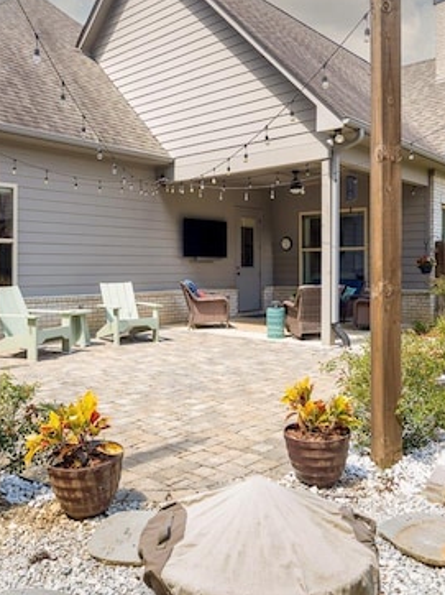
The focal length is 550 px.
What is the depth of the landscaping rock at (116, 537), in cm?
262.7
